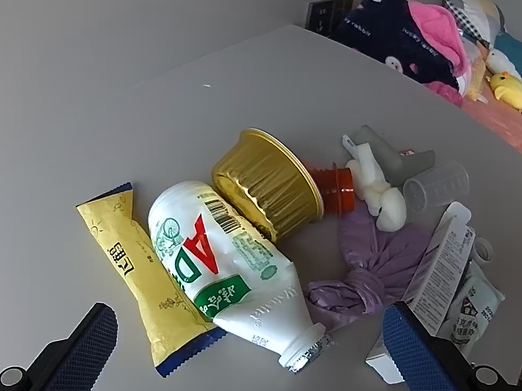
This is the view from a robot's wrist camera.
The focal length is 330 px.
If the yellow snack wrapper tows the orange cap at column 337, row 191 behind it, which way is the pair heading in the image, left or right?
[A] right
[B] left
[B] left

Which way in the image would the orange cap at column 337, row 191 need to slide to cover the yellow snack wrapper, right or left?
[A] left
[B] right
[A] left

